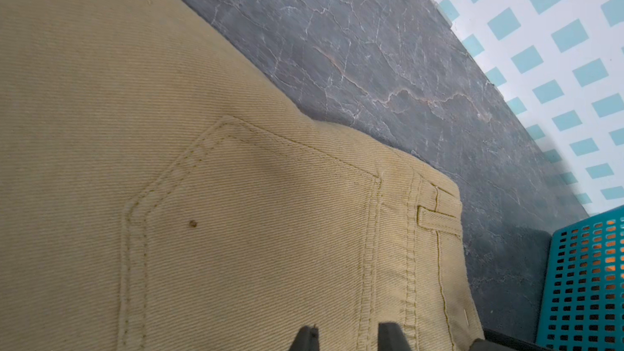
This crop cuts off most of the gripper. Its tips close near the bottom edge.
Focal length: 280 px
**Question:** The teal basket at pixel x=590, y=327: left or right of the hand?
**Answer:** right

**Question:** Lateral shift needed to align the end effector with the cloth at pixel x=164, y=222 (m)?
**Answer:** 0.084 metres left

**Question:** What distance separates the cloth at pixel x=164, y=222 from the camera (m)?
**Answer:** 0.133 metres

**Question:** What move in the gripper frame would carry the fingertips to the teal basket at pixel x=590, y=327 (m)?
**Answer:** 0.244 metres right, 0.160 metres down and 0.127 metres forward

